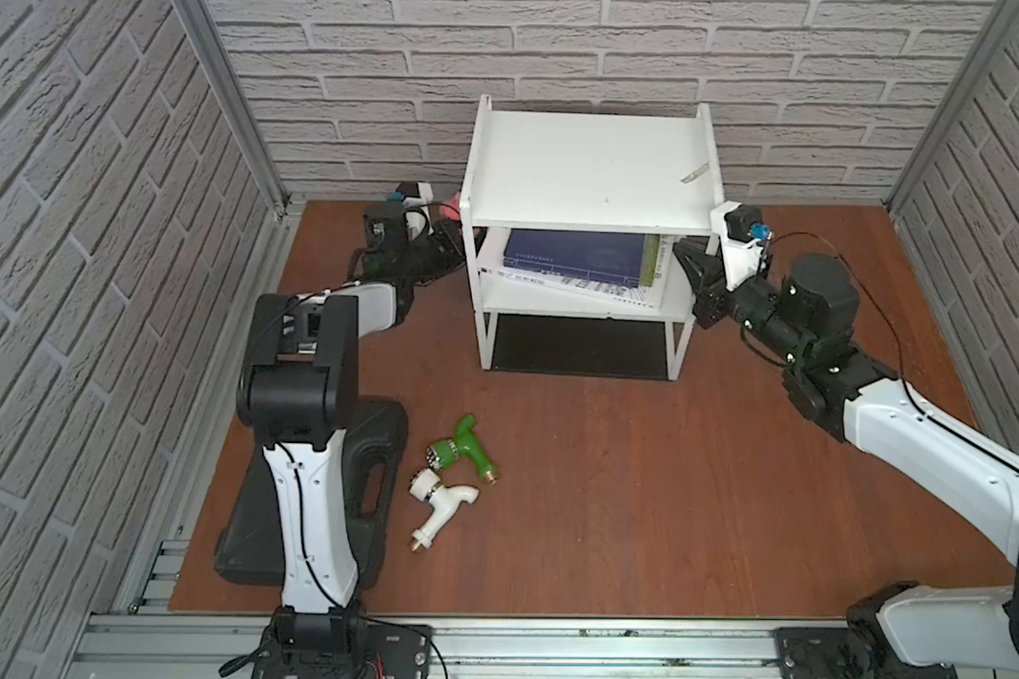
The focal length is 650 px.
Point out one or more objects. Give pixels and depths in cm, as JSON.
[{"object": "green toy drill", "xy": [442, 454], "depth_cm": 88.4}, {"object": "white plastic faucet", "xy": [442, 500], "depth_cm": 85.8}, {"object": "aluminium front rail", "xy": [598, 667], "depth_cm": 76.7}]
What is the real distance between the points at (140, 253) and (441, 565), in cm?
56.6
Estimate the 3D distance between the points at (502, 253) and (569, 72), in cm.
34.9
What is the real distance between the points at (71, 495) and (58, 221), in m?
0.31
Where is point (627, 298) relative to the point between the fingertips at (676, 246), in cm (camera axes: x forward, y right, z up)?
6.1, -5.4, -6.7
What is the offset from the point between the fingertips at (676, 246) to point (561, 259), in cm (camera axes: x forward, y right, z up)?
7.3, -14.2, -1.6
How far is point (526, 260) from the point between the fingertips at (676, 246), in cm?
20.4
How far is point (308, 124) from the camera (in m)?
1.13
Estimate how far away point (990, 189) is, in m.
1.00
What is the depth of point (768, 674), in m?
0.75
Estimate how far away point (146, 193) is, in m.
0.87
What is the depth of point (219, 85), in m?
1.03
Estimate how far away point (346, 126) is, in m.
1.15
